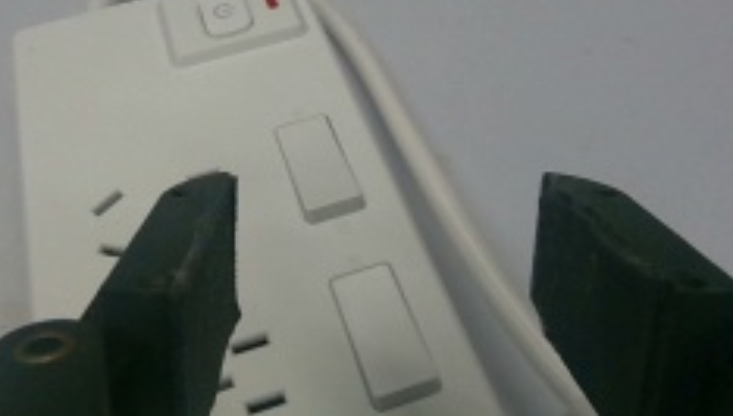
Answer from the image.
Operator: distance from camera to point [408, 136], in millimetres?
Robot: Roughly 189 mm from the viewpoint.
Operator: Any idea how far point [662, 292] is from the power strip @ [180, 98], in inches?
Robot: It comes to 5.2 in.
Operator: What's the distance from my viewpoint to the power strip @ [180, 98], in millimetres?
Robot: Roughly 174 mm.
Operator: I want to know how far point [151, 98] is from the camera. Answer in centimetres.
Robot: The camera is 17.4 cm from point [151, 98].
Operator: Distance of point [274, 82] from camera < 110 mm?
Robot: No
